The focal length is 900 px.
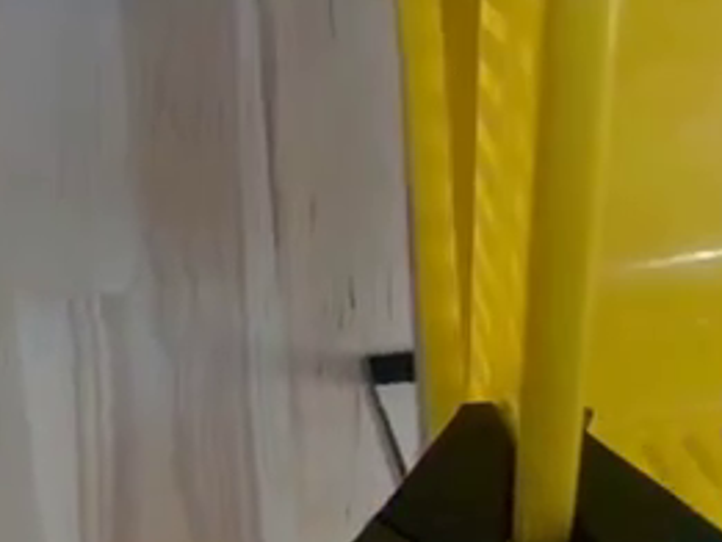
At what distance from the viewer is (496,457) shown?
0.088 metres

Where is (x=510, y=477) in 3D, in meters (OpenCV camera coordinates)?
(0.014, 0.019, 0.084)

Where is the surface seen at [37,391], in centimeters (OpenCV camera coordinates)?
(-11.0, 4.1, 31.4)

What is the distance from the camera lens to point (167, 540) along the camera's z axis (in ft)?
1.077

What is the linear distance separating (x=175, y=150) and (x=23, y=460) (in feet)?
0.392

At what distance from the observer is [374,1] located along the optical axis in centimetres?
30.3

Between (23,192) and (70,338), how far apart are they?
5.1 centimetres

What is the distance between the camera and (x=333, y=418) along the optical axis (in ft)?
1.071

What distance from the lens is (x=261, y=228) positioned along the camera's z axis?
12.28 inches

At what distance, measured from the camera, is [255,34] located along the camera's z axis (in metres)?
0.301

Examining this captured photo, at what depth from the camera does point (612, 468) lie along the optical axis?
0.276ft

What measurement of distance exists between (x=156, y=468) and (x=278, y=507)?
0.150 feet

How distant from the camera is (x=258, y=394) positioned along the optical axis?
32.2cm

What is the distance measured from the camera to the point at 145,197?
0.306 metres

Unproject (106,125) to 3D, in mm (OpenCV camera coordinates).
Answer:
(-82, -47, 301)

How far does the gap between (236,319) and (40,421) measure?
76mm

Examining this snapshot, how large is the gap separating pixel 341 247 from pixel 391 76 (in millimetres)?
61
